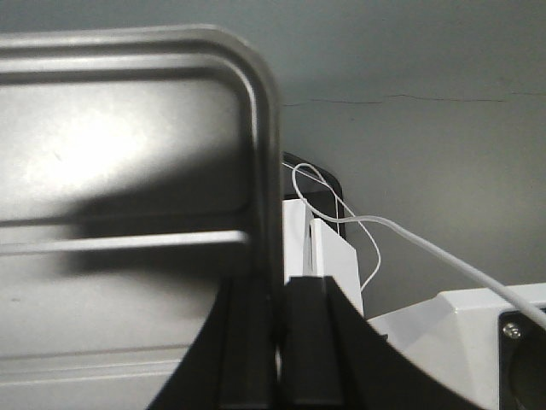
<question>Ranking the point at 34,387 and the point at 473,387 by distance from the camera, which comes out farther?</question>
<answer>the point at 473,387</answer>
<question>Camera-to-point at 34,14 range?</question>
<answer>122.9 cm</answer>
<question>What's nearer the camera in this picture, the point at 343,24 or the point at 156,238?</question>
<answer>the point at 156,238</answer>
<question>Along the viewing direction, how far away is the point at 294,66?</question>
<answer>95.9 cm</answer>
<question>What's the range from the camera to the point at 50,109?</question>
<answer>12.3 cm</answer>
